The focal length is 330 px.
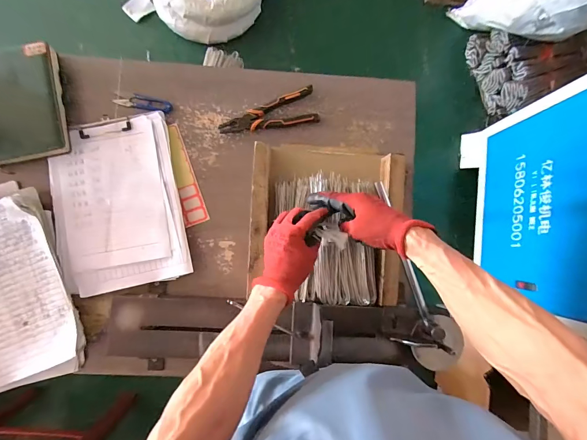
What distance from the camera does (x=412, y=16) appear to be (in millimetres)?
1299

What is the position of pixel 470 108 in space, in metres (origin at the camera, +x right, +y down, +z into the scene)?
(0.703, -0.445, 1.296)

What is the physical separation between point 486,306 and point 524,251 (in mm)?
773

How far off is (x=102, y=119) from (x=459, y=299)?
0.654 metres

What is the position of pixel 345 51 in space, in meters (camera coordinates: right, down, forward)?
(0.213, -0.689, 1.328)

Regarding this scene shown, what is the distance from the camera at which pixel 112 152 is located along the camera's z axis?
1.956 feet

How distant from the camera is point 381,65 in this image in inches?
52.98

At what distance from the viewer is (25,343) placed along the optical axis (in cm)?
56.1

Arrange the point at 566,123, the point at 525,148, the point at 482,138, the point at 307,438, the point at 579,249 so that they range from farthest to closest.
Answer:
the point at 482,138, the point at 525,148, the point at 566,123, the point at 579,249, the point at 307,438

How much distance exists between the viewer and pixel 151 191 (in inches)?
23.38

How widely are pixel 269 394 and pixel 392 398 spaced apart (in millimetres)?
208

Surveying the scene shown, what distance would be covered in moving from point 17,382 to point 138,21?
1210 mm

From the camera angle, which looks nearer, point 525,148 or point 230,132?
point 230,132

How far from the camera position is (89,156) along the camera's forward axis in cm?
59.5

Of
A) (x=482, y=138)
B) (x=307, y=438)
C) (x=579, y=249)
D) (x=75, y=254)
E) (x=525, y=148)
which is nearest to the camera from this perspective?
(x=307, y=438)

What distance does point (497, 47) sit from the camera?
1.206 m

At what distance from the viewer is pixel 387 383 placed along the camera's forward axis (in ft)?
1.177

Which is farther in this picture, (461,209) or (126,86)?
(461,209)

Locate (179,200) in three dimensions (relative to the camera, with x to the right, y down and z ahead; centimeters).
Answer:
(-21.0, -3.7, 60.3)

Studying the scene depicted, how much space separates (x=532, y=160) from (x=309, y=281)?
0.836 meters

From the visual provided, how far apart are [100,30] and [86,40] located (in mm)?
61

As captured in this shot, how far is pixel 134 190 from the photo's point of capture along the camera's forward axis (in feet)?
1.953
